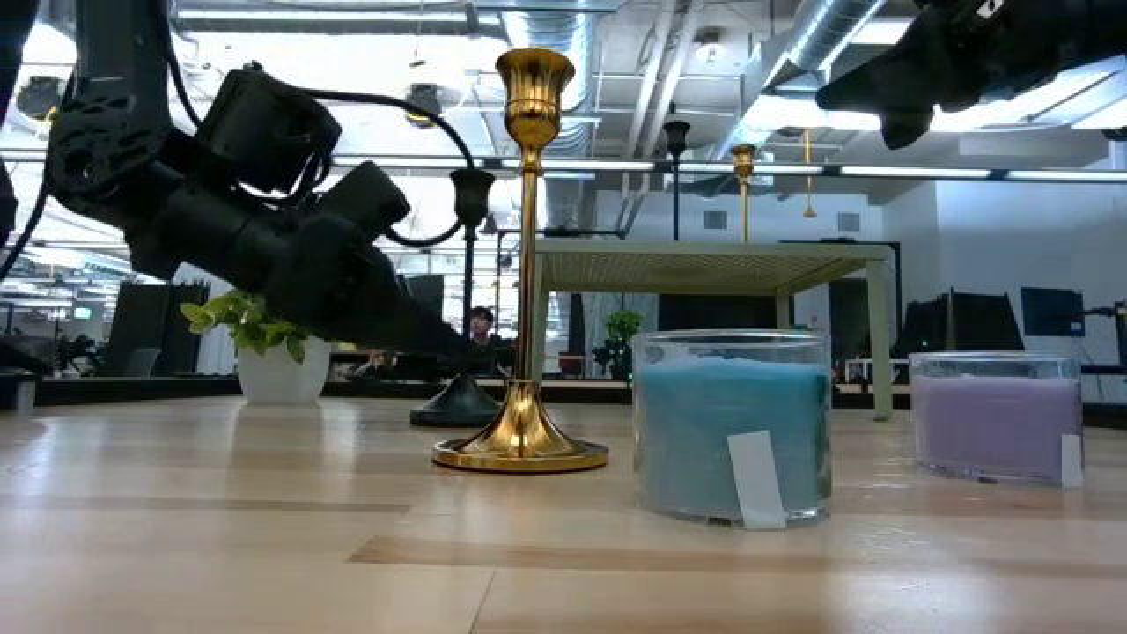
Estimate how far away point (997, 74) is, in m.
0.36
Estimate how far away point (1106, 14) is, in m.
0.35
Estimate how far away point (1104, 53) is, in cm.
36.7
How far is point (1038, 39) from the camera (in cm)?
30.1
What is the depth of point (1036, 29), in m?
0.30
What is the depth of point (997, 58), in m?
0.32
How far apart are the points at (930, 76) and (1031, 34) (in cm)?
7.3
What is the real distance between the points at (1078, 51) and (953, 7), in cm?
7.9
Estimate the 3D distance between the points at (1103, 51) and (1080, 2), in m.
0.04
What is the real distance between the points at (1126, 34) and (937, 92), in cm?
11.6
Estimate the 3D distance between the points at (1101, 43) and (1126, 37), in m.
0.01
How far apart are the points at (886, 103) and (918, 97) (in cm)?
1.8
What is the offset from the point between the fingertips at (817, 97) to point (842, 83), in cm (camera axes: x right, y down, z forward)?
1.2, -0.6, -1.0
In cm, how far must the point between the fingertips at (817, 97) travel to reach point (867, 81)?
3.1
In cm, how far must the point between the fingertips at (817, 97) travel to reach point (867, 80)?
3.1
